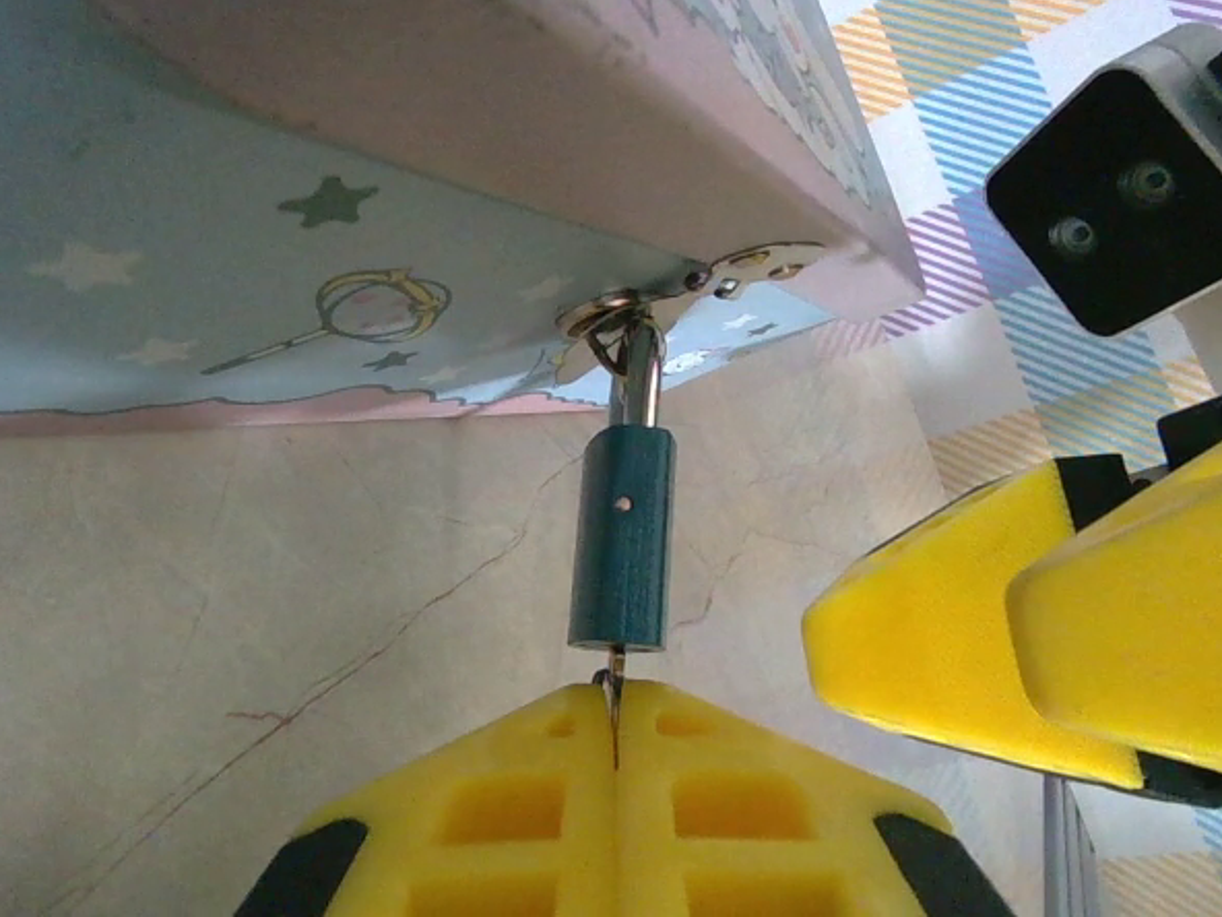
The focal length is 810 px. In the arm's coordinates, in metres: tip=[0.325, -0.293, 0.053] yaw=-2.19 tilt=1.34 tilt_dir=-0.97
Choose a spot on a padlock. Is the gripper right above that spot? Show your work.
Padlock: at (622, 540)
Spot straight below the gripper: (396, 783)
Gap right in the image: about -0.015 m (measured in the arm's xy plane; from this camera angle, the point appears right of the landing spot)
Gap up in the image: about 0.015 m
Image right, in the arm's axes = (cos(yaw), sin(yaw)) = (cos(-2.19), sin(-2.19)) = (-0.580, -0.814)
Image up, in the arm's axes = (-sin(yaw), cos(yaw)) = (0.814, -0.580)
Move = gap right * image right + gap up * image up = -0.015 * (-0.580, -0.814) + 0.015 * (0.814, -0.580) = (0.021, 0.004) m
New position = tip + move = (0.325, -0.293) + (0.021, 0.004) = (0.346, -0.289) m
Distance to move = sqrt(0.021^2 + 0.004^2) = 0.021 m
Lined up (within 0.02 m)? 0.021 >= 0.02, so no
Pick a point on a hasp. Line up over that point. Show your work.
Hasp: at (686, 294)
Spot straight below the gripper: (396, 783)
Gap right in the image: about -0.019 m (measured in the arm's xy plane; from this camera angle, the point appears right of the landing spot)
Gap up in the image: about 0.043 m
Image right, in the arm's axes = (cos(yaw), sin(yaw)) = (cos(-2.19), sin(-2.19)) = (-0.580, -0.814)
Image up, in the arm's axes = (-sin(yaw), cos(yaw)) = (0.814, -0.580)
Move = gap right * image right + gap up * image up = -0.019 * (-0.580, -0.814) + 0.043 * (0.814, -0.580) = (0.046, -0.009) m
New position = tip + move = (0.325, -0.293) + (0.046, -0.009) = (0.371, -0.302) m
Distance to move = sqrt(0.046^2 + (-0.009)^2) = 0.047 m
Already lined up (within 0.02 m)? 0.047 >= 0.02, so no
